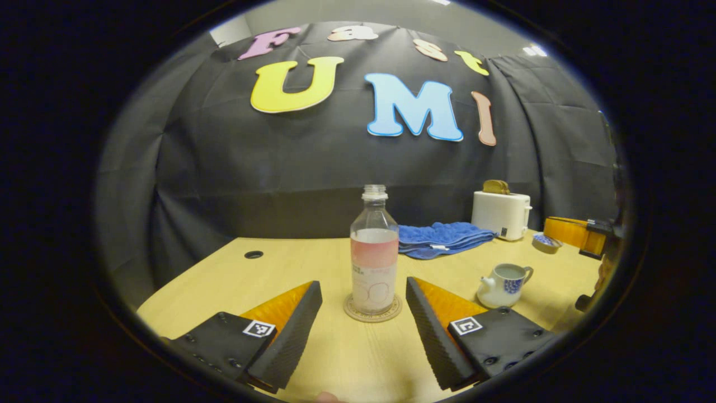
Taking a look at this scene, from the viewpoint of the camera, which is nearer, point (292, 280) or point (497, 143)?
point (292, 280)

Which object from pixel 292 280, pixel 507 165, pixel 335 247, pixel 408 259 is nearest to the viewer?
pixel 292 280

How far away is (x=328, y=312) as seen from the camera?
0.782ft

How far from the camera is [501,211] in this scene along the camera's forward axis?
0.50 meters

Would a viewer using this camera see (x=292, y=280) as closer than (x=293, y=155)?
Yes

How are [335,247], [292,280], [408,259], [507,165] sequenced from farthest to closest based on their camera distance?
[507,165] > [335,247] > [408,259] > [292,280]

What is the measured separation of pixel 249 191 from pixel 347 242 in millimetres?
380

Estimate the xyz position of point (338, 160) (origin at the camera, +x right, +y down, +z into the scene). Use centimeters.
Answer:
(-6.3, -15.0, 53.2)

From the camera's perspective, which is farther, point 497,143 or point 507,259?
point 497,143

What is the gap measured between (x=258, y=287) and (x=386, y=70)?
0.86 m

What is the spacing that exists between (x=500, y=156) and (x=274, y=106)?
38.24 inches

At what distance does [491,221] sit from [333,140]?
0.66 metres

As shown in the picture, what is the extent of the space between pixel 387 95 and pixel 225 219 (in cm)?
76.5

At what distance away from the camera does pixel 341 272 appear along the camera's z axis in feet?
1.24

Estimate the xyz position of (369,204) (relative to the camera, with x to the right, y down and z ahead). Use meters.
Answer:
(0.013, 0.000, 0.222)

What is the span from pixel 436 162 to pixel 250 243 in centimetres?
72.2

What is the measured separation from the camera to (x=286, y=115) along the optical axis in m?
0.49

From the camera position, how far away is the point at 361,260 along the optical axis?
0.22 metres

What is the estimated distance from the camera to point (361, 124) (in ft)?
1.71

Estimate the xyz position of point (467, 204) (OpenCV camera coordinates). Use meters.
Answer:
(0.430, 0.003, 0.618)

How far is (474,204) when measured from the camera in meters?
0.62

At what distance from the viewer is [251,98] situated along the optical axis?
46.3 cm

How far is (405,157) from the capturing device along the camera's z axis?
0.56 metres
